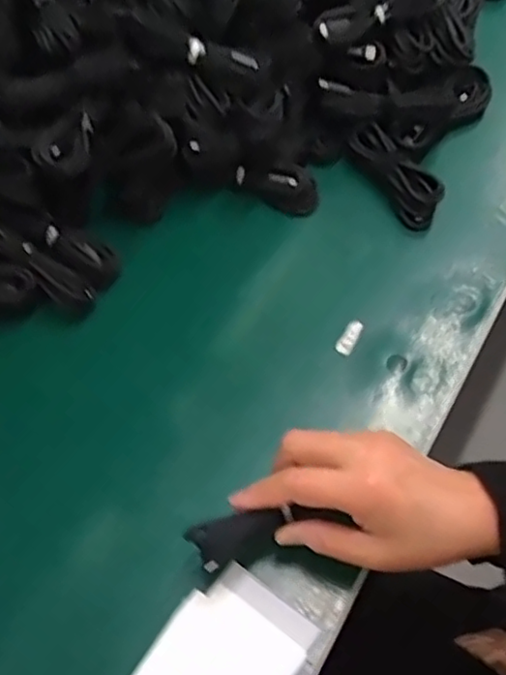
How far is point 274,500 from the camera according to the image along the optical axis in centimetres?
35.5

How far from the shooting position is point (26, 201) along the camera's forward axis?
1.689 ft

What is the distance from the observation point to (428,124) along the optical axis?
1.893 ft

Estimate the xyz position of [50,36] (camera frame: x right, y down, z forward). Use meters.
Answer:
(-0.158, -0.227, 0.544)

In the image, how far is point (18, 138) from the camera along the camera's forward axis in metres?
0.520

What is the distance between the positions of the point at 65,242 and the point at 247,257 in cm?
14.3

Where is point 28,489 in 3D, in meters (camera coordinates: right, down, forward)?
(-0.181, 0.123, 0.498)

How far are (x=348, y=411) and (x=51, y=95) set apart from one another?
32.9 centimetres

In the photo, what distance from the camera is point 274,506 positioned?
1.170 feet

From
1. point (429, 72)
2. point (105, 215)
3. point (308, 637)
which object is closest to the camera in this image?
point (308, 637)

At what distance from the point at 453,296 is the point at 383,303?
5.3 centimetres

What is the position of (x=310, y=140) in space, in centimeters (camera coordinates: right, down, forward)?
(4.7, -15.8, 57.4)

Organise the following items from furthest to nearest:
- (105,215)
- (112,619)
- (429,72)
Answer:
(429,72)
(105,215)
(112,619)

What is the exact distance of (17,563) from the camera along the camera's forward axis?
0.473 metres

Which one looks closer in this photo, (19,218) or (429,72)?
(19,218)

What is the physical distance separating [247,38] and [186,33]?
0.050 m

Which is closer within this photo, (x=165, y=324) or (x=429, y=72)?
(x=165, y=324)

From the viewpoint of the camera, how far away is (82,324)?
1.698ft

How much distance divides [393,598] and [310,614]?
60 mm

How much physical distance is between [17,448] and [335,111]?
37.6 centimetres

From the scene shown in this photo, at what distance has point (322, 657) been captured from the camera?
0.366m

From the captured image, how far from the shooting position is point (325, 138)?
57.4cm

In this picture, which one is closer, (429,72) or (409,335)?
(409,335)
